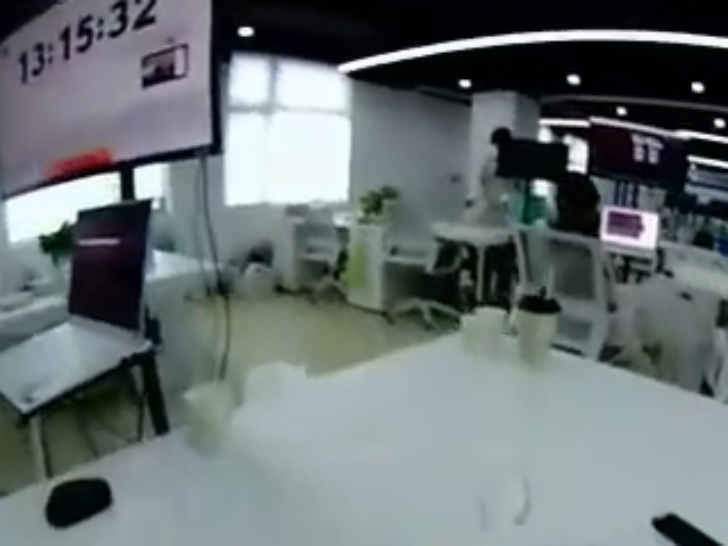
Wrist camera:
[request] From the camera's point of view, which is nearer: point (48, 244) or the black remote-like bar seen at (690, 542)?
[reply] the black remote-like bar seen at (690, 542)
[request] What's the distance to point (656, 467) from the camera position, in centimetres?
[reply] 55 centimetres
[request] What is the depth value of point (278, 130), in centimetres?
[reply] 515 centimetres
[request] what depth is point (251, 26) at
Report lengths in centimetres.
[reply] 398 centimetres
